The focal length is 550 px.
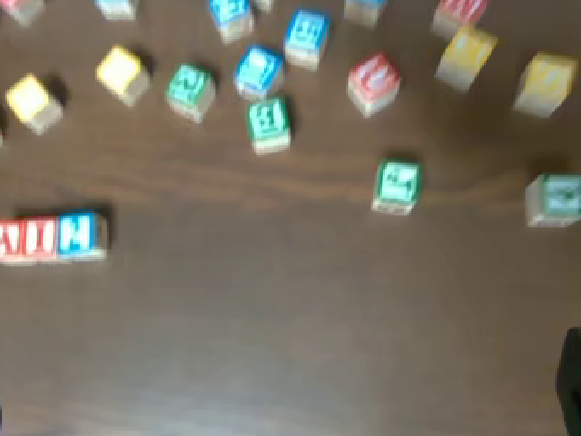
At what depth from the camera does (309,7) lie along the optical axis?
0.49m

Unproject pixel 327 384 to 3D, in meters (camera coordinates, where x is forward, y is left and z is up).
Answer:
(0.420, -0.027, -0.123)

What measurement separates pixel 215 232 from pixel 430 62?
230 mm

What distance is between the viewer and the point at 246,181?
1.501 feet

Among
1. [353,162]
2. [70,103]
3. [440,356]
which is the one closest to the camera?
[440,356]

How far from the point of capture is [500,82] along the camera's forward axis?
1.506 ft

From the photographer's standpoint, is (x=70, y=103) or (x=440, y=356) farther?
(x=70, y=103)

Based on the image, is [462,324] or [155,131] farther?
[155,131]

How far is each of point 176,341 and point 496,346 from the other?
241 millimetres

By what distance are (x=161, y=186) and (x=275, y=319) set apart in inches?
5.75

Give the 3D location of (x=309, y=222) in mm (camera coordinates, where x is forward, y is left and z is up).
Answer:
(446, -14, -3)

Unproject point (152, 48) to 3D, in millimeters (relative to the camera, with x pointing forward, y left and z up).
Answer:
(490, 126, 154)

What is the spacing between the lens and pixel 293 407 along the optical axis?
0.42 metres

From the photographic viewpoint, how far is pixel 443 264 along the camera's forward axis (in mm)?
432

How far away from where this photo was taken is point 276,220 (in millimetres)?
449

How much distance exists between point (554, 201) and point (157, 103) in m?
0.33

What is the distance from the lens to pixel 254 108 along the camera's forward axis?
17.28 inches

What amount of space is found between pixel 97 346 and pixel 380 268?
0.23m

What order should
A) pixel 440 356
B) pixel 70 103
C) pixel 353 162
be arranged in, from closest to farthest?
pixel 440 356 < pixel 353 162 < pixel 70 103

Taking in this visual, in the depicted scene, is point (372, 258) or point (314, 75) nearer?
point (372, 258)

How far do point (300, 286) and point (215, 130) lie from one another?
15.1cm

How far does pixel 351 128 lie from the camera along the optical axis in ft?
1.51

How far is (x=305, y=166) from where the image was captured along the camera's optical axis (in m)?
0.46
